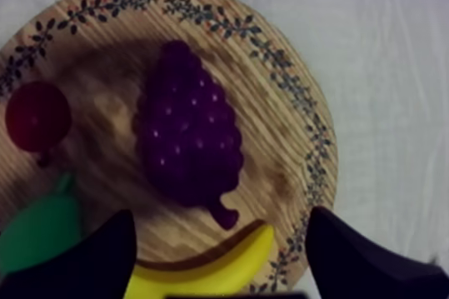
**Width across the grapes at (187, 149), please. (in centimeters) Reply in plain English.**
The physical width of the grapes at (187, 149) comes out to 7.0 centimeters.

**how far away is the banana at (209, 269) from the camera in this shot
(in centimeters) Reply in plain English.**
From where the picture was taken, the banana at (209, 269) is about 24.5 centimeters away.

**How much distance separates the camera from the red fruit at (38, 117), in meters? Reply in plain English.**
Looking through the camera, the red fruit at (38, 117) is about 0.188 meters away.

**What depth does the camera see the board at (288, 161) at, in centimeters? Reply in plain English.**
From the lens, the board at (288, 161) is about 27.2 centimeters away.

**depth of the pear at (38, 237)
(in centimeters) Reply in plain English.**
Seen from the camera, the pear at (38, 237) lies at a depth of 18.7 centimeters.

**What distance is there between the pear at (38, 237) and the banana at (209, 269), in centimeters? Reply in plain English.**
The distance from the pear at (38, 237) to the banana at (209, 269) is 13.2 centimeters.

